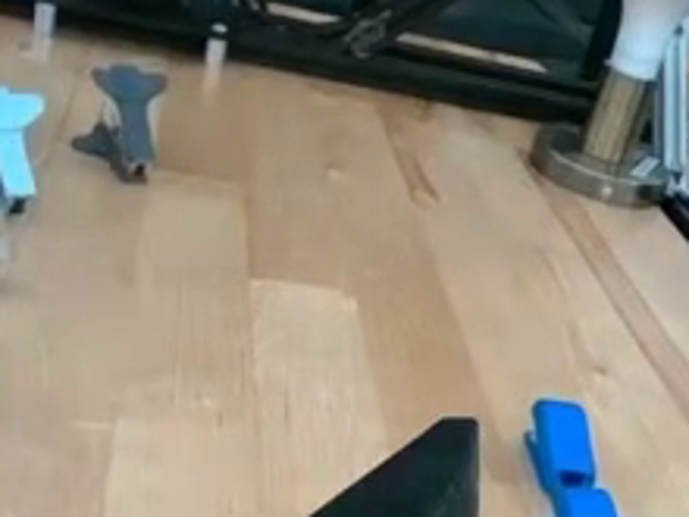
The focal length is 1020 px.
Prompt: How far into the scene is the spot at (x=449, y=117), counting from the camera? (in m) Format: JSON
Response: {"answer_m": 0.738}

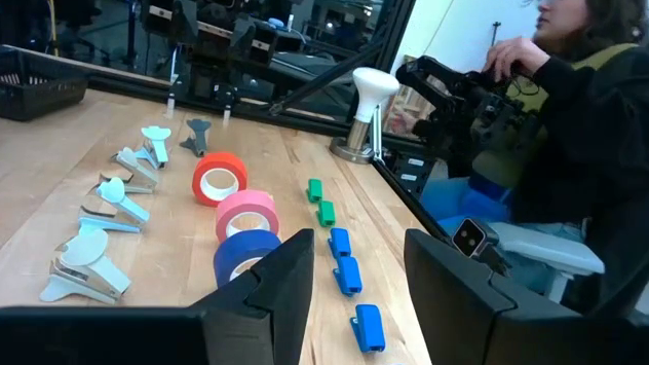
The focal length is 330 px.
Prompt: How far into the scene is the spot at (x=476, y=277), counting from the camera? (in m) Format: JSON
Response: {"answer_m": 0.071}

